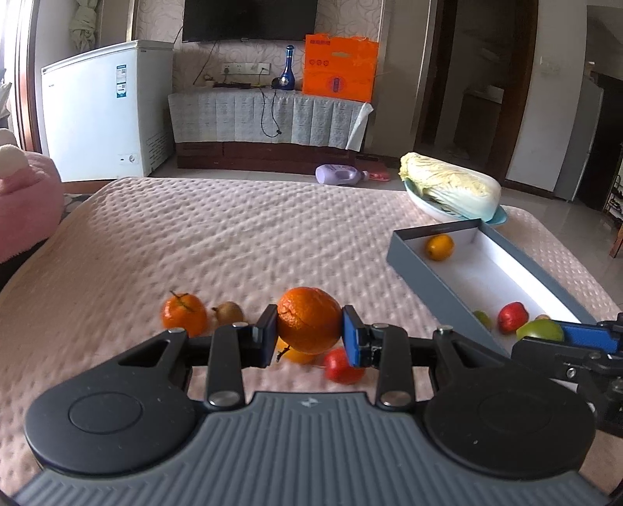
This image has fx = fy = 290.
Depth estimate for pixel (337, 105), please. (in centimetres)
152.5 centimetres.

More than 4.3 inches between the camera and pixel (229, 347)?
No.

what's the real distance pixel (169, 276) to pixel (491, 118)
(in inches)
127.6 inches.

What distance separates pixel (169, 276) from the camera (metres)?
0.282 metres.

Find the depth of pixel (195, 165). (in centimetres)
172.7 centimetres.

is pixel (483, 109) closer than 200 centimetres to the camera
No.

